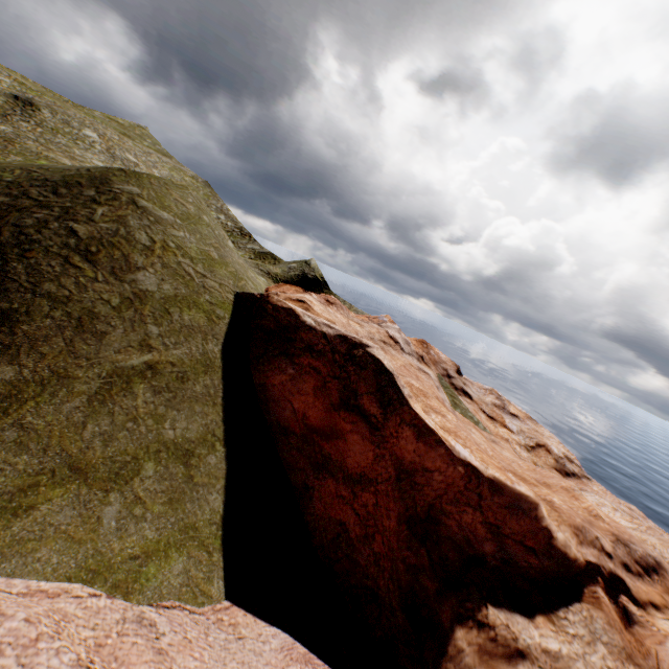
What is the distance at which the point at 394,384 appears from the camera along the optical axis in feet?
58.3

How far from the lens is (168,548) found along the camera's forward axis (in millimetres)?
12195

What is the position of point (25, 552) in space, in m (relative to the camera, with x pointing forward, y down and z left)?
(9.73, 6.34, 8.99)

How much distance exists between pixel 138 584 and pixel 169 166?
189ft

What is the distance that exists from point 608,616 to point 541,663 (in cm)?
602

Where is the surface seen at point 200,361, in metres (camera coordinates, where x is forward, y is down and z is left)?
(17.22, 1.37, 6.91)

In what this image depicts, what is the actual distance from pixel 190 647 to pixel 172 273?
16.0 m

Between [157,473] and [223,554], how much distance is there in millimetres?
4179

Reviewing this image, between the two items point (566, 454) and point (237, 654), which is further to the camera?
point (566, 454)

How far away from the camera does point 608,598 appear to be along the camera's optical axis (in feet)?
59.6

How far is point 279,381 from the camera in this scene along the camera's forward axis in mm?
18891

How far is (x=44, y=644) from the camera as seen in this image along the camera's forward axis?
7984 millimetres

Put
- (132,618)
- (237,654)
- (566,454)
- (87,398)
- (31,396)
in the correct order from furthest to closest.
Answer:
(566,454), (87,398), (31,396), (237,654), (132,618)

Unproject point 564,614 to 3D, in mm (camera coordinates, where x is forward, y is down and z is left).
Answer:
(16656, 13924, -11477)

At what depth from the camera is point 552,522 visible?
19281mm

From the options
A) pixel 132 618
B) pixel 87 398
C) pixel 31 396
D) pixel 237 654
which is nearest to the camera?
pixel 132 618

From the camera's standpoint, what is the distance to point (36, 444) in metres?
11.3

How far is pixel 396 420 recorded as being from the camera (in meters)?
17.2

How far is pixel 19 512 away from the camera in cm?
1019

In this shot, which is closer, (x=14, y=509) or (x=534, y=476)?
(x=14, y=509)

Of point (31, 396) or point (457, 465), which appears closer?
point (31, 396)

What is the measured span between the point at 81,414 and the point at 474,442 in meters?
19.9

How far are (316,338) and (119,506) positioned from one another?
38.6 feet
